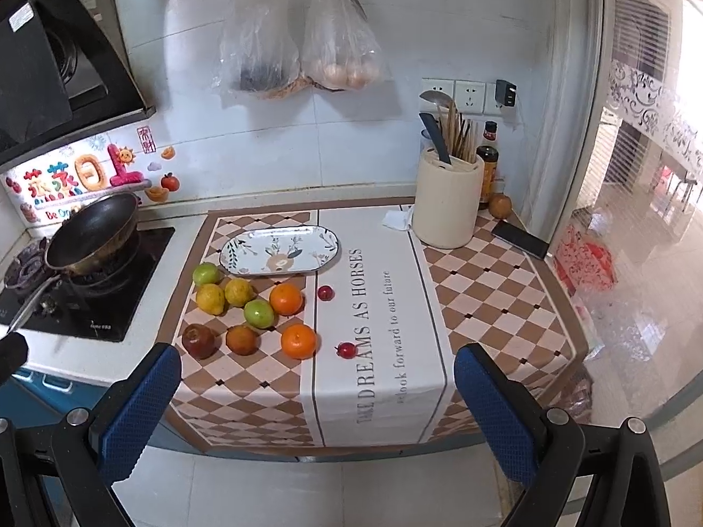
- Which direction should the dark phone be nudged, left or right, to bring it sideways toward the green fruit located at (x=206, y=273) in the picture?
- Left.
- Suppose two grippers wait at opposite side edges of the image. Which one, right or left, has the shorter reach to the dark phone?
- Right.
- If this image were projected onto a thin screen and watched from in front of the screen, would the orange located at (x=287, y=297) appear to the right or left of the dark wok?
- Right.
